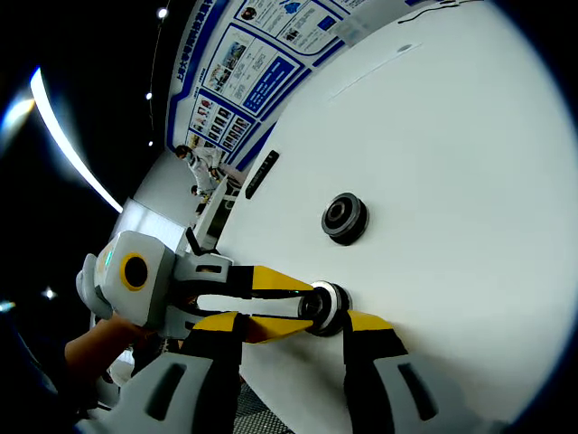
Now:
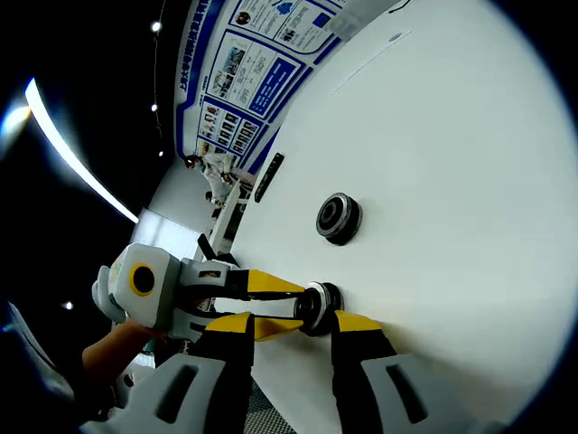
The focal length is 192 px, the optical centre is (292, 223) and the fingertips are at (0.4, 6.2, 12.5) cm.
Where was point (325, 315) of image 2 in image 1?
[336, 314]
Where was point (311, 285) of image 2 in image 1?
[318, 284]
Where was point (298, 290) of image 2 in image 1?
[307, 289]
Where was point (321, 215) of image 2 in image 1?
[328, 214]
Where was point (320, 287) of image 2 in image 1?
[329, 286]
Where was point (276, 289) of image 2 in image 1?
[284, 287]
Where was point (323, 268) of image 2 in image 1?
[327, 268]
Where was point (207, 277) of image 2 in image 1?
[205, 272]
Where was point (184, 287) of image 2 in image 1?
[179, 283]
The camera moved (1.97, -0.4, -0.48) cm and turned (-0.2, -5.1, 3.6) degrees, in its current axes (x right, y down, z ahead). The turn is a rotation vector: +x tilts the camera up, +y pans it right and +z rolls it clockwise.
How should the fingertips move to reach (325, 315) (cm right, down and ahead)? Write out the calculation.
Same point in image 1: (336, 314)
Lens distortion: small
Corrected for the turn = (336, 314) rotated by (0.2, 5.1, -3.6) degrees = (360, 312)
Parallax in x = 360 - 325 = 35 px
Pixels from centre = 360 - 292 = 68 px
Depth = (focal length * move right - pixels from centre * move ahead) / parallax = (192 * 1.97 - 68 * (-0.48)) / 35 = (378.24 - (-32.64)) / 35 = 410.88 / 35 = 11.7 cm
Right of the camera: about 2.2 cm
Down from the camera: about 6.1 cm
From the fingertips = (right, down, depth) - fingertips = (2.2, 6.1, 11.7) - (0.4, 6.2, 12.5) = (1.8, -0.1, -0.8) cm
Between the fingers? yes
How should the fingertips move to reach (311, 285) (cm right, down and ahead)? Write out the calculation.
Same point in image 1: (318, 284)
Lens distortion: small
Corrected for the turn = (318, 284) rotated by (0.2, 5.1, -3.6) degrees = (339, 282)
Parallax in x = 339 - 311 = 28 px
Pixels from centre = 339 - 292 = 47 px
Depth = (focal length * move right - pixels from centre * move ahead) / parallax = (192 * 1.97 - 47 * (-0.48)) / 28 = (378.24 - (-22.56)) / 28 = 400.8 / 28 = 14.3 cm
Right of the camera: about 1.4 cm
Down from the camera: about 4.8 cm
From the fingertips = (right, down, depth) - fingertips = (1.4, 4.8, 14.3) - (0.4, 6.2, 12.5) = (1.0, -1.4, 1.8) cm
Between the fingers? no
